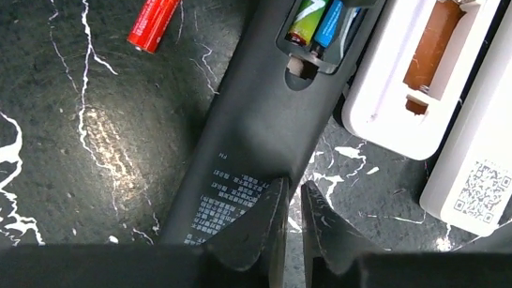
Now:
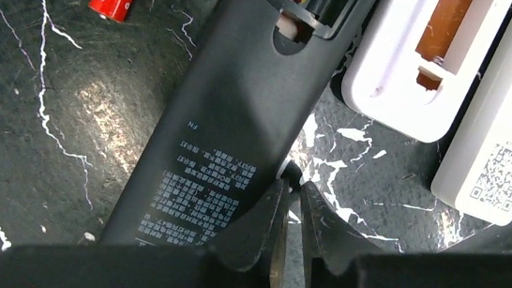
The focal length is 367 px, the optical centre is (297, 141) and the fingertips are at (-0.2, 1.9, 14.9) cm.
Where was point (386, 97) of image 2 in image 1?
[380, 121]
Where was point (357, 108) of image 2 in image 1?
[354, 131]
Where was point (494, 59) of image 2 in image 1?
[473, 88]
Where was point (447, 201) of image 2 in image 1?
[434, 213]
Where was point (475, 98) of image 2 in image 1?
[457, 121]
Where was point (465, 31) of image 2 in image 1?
[446, 62]
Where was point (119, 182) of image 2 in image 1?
[143, 191]
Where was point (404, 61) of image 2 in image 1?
[394, 90]
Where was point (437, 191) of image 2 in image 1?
[425, 205]
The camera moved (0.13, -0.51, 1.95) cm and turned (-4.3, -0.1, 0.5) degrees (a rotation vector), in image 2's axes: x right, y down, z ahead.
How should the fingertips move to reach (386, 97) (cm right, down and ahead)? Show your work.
Match in image 1: (380, 121)
Lens distortion: small
Without the rotation = (380, 121) rotated by (4.3, 0.1, -0.5) degrees = (381, 92)
Shift in x = 381 − 386 = -5 px, too small to triangulate
Estimated depth ≈ 13.4 cm
Right of the camera = (x − centre x) × depth / focal length = (386 − 297) × 13.4 / 367 = 3.2 cm
Down from the camera = (y − centre y) × depth / focal length = (97 − 141) × 13.4 / 367 = -1.6 cm
From the fingertips = (right, down, depth) − fingertips = (3.2, -1.6, 13.4) − (-0.2, 1.9, 14.9) = (3.4, -3.5, -1.5) cm
Between the fingers? no
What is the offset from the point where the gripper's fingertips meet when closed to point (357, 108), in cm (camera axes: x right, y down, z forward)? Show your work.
Match in image 1: (354, 131)
Lens distortion: small
Without the rotation = (354, 131) rotated by (4.3, 0.1, -0.5) degrees = (355, 103)
Shift in y = 103 − 108 = -5 px, too small to triangulate
Estimated depth ≈ 13.6 cm
Right of the camera = (x − centre x) × depth / focal length = (357 − 297) × 13.6 / 367 = 2.2 cm
Down from the camera = (y − centre y) × depth / focal length = (108 − 141) × 13.6 / 367 = -1.2 cm
From the fingertips = (right, down, depth) − fingertips = (2.2, -1.2, 13.6) − (-0.2, 1.9, 14.9) = (2.4, -3.1, -1.3) cm
Between the fingers? no
